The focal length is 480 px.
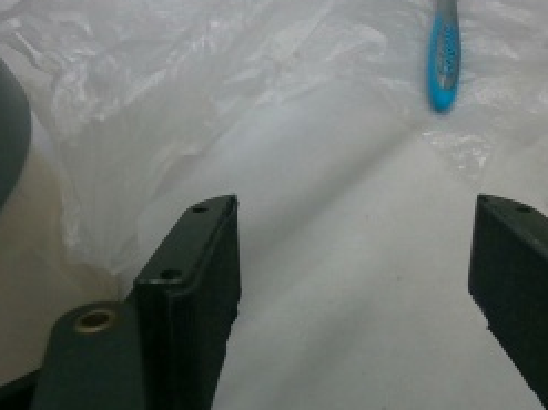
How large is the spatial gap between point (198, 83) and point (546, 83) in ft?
0.471

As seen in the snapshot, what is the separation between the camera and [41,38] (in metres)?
0.229

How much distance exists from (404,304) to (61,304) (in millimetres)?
95

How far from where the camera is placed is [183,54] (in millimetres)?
213

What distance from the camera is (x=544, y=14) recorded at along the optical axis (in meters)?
0.204

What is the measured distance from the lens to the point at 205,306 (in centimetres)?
7.5

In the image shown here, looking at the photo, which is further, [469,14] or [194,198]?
[469,14]

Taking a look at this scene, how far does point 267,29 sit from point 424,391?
6.35 inches

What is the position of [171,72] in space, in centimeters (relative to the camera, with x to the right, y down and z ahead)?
(-4.3, -5.7, 20.9)

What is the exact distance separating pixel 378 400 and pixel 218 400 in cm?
4.5

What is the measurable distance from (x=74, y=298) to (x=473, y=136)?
144 millimetres

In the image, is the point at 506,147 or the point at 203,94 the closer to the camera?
the point at 506,147

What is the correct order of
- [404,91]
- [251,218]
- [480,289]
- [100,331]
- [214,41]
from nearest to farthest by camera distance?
[100,331] → [480,289] → [251,218] → [404,91] → [214,41]

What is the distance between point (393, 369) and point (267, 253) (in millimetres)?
54

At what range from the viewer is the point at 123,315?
7.0 cm

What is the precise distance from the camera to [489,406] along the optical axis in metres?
0.129

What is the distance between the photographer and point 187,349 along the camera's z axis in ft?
0.234

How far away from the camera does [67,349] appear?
0.064 meters

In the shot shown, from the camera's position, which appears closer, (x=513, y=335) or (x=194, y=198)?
(x=513, y=335)

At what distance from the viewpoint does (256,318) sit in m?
0.150

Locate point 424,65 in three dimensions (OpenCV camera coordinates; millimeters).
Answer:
(64, -59, 197)

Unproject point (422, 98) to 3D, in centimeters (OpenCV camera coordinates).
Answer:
(6.0, -4.3, 18.8)

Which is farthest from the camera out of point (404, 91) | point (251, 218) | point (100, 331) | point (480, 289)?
point (404, 91)
